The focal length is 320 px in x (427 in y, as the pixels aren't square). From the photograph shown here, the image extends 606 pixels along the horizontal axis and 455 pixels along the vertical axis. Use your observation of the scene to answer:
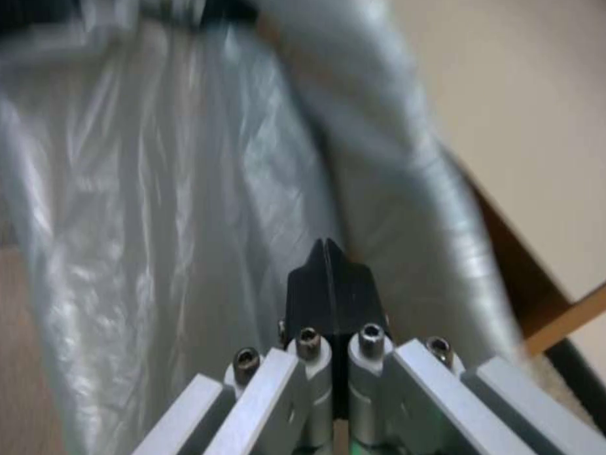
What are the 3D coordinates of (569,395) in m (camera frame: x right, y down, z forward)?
(0.525, 0.248, 0.628)

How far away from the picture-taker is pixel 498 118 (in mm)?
296

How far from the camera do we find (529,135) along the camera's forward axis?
0.28 m

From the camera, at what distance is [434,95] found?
342 millimetres

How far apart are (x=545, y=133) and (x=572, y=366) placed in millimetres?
542

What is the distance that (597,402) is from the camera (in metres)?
0.60

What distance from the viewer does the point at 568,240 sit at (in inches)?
10.84

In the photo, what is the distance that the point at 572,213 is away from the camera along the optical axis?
0.27 meters

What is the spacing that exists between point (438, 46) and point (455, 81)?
33 mm

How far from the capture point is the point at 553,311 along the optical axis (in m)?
0.29

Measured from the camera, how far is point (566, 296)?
283 millimetres

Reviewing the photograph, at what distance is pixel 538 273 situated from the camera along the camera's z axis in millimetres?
304

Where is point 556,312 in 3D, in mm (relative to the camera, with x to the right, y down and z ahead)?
(231, 58, 290)

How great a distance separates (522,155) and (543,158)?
0.054ft

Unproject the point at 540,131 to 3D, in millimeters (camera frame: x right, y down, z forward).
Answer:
(203, -62, 271)

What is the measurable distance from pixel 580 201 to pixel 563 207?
0.042ft

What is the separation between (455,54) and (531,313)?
0.21 metres
